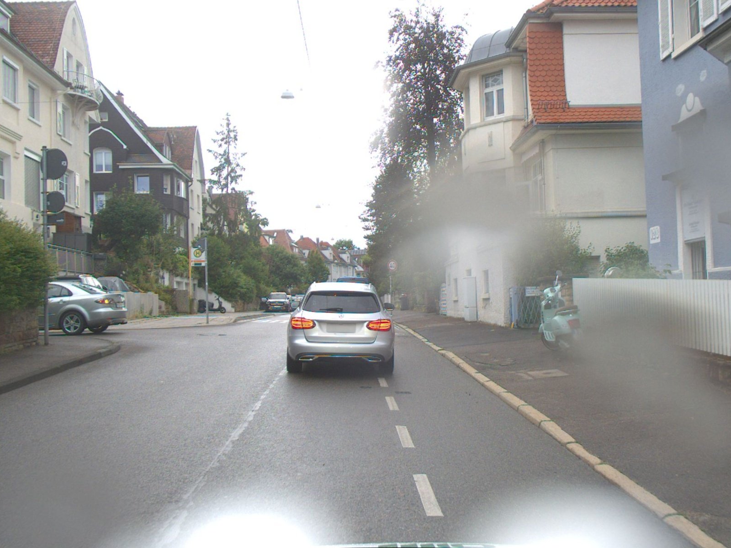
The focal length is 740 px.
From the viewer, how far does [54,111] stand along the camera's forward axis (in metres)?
36.0

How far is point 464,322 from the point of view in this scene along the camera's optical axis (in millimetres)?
24140

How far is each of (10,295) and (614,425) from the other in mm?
10478

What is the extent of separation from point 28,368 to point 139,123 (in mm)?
57261

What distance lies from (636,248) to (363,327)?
39.6 feet

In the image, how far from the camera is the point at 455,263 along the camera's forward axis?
29.3 meters

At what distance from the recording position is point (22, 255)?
530 inches

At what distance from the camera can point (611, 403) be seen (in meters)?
8.41

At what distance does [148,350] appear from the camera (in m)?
15.3

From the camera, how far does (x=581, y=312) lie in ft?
40.8

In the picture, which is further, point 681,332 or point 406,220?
point 406,220

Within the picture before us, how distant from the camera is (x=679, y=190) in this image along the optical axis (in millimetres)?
13945

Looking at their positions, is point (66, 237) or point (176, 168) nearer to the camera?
point (66, 237)

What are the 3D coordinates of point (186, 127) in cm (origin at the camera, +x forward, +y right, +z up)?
(7053, -1691, 1323)

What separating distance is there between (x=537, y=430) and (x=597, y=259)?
14967mm

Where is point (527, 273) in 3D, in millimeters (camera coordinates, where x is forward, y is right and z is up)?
(20040, 4421, 3)

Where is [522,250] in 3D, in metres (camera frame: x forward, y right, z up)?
(20.27, 4.37, 0.61)

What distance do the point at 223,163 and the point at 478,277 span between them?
151ft

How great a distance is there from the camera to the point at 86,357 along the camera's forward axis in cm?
1295

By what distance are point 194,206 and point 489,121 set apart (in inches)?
1933

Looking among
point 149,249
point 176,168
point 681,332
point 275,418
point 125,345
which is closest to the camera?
point 275,418

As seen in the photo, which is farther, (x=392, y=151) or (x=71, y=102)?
(x=71, y=102)

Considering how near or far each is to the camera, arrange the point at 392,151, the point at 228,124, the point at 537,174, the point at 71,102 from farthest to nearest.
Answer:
the point at 228,124, the point at 71,102, the point at 392,151, the point at 537,174
